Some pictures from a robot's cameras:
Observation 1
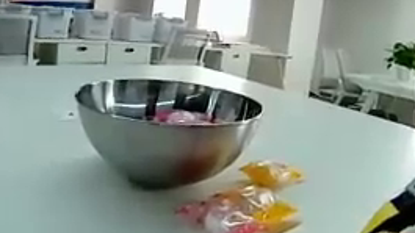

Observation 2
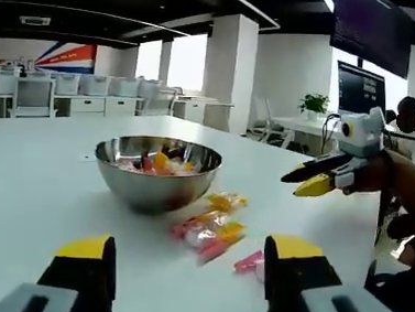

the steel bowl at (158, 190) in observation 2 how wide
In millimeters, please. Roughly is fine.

155 mm.

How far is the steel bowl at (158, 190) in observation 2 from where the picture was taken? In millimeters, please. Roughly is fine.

277 mm.

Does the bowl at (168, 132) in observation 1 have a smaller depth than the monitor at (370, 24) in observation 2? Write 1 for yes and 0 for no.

1

